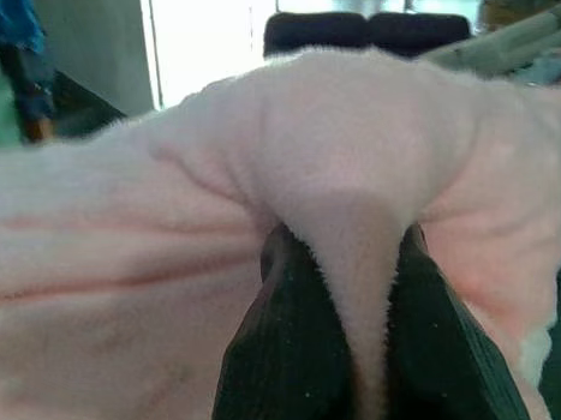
Q: Roughly how far is point (448, 244) from point (41, 381) in the actual scene in inches? Reply in plain English.
A: Estimated: 3.6 inches.
Q: 3 inches: is point (21, 345) farther than that from the camera?
A: Yes
Q: How far off is point (203, 340) from whoever took this picture in inches? Reply in plain English.
A: 4.1 inches or so.
Q: Check whether the distance from the camera to point (41, 381) is below 10 inches.
A: Yes
Q: How much more depth does point (539, 333) have than point (360, 276) in inches? Reply in plain English.
A: 2.1 inches farther.
